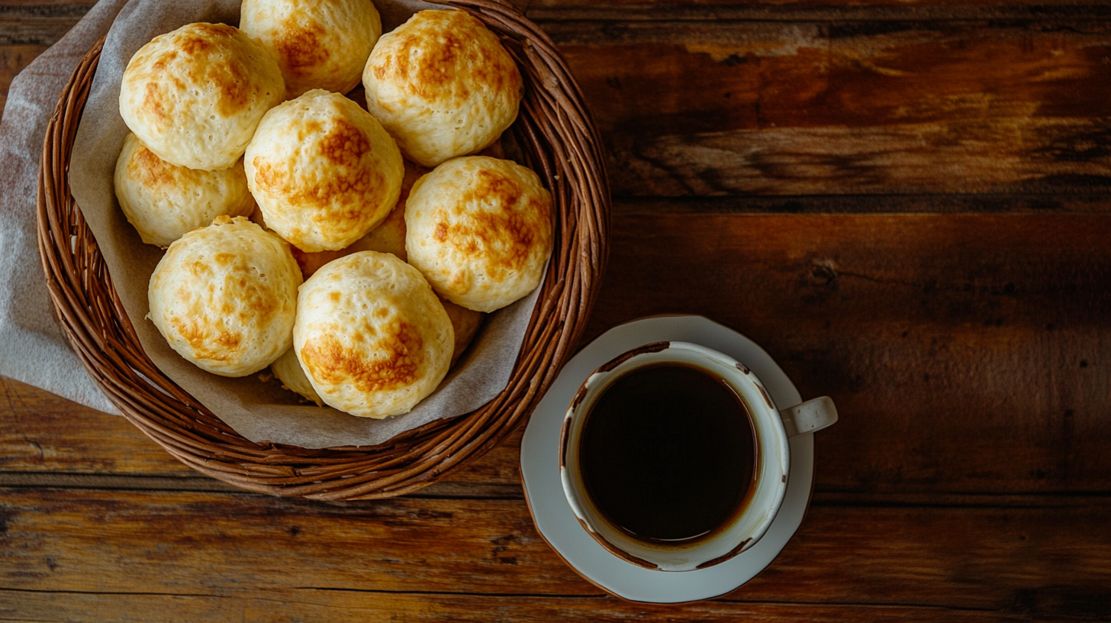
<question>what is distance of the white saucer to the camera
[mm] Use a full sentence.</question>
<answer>Along the camera's viewing axis, the white saucer is 423 millimeters out.</answer>
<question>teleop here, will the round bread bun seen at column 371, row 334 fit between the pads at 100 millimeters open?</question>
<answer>yes</answer>
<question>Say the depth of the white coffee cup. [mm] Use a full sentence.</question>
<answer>The picture puts the white coffee cup at a depth of 402 millimeters.</answer>
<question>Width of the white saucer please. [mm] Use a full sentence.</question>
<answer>The width of the white saucer is 144 millimeters.</answer>
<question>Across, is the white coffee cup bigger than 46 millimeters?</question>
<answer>yes</answer>
